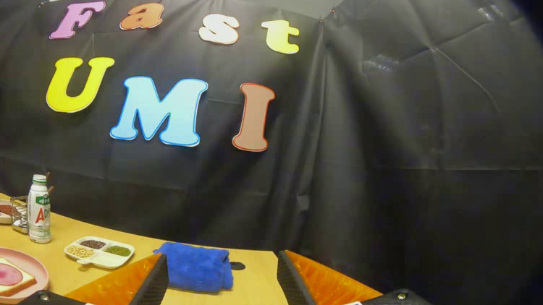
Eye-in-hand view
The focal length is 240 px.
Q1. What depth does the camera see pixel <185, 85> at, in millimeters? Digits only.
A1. 594

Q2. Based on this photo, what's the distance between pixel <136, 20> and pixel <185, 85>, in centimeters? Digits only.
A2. 31.7

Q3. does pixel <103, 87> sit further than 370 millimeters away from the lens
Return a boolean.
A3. true

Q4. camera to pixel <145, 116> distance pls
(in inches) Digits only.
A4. 22.0

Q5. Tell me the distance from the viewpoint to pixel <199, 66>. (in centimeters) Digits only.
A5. 60.6

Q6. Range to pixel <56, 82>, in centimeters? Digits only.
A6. 47.2

